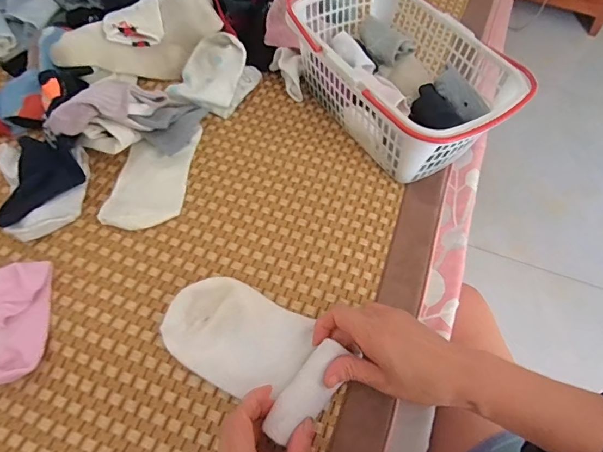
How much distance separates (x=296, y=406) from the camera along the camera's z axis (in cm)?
34.5

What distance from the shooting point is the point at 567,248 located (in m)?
1.107

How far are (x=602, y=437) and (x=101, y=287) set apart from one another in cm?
43.8

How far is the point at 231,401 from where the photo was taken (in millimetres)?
375

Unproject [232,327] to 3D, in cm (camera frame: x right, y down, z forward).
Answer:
(-6.0, 9.1, 38.7)

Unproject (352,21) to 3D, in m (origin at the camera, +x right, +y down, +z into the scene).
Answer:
(0.075, -0.291, 0.571)

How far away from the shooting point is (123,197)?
0.472 meters

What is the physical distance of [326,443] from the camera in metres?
0.365

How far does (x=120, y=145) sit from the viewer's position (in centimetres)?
45.5

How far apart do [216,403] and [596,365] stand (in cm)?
95.8

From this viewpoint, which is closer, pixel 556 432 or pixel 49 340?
pixel 556 432

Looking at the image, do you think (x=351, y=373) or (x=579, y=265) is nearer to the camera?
(x=351, y=373)

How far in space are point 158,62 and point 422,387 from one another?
0.529 metres

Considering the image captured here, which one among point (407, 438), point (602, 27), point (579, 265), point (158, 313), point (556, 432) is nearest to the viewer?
point (556, 432)

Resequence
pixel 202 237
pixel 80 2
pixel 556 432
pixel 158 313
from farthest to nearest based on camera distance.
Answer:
1. pixel 80 2
2. pixel 202 237
3. pixel 158 313
4. pixel 556 432

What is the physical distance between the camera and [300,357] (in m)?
0.379

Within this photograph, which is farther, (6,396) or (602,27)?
(602,27)

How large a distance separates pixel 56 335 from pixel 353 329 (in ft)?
0.891

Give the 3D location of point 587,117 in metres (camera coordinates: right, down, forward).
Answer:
(1.088, -0.412, 1.455)

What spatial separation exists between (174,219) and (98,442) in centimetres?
21.3

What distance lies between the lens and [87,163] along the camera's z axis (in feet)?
1.636

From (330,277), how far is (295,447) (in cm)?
15.9

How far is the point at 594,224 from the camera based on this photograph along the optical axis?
3.692ft
